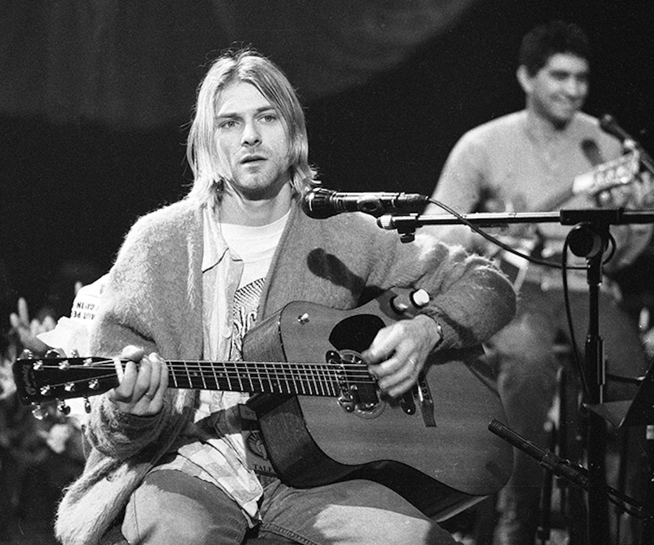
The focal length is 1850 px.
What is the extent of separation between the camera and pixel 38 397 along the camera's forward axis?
3.95 meters

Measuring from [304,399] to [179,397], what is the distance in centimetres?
34

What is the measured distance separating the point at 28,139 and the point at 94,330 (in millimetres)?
1263

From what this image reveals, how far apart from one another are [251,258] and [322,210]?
78 cm

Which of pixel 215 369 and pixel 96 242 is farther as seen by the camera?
pixel 96 242

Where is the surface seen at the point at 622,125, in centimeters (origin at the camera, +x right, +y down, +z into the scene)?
(113, -56, 702)

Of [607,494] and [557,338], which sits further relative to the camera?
[557,338]

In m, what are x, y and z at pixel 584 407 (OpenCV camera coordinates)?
(0.80, 0.42, 5.73)

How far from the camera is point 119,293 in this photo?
468 cm

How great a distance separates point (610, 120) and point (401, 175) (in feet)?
3.29

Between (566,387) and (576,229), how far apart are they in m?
2.27

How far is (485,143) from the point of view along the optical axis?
6.82 m

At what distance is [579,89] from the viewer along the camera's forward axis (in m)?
7.08

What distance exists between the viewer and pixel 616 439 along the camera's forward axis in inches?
282

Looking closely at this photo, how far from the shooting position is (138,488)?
4500 millimetres

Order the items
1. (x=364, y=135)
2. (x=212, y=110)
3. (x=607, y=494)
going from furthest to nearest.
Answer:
(x=364, y=135) → (x=212, y=110) → (x=607, y=494)

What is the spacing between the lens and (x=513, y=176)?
7016mm

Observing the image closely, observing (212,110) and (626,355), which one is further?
(626,355)

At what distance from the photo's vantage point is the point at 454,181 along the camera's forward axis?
6.73 m

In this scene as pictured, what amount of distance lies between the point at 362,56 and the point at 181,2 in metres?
0.79

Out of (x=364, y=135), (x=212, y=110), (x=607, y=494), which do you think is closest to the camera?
(x=607, y=494)

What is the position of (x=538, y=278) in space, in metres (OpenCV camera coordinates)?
(0.79, 0.02, 6.86)

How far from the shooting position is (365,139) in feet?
20.8
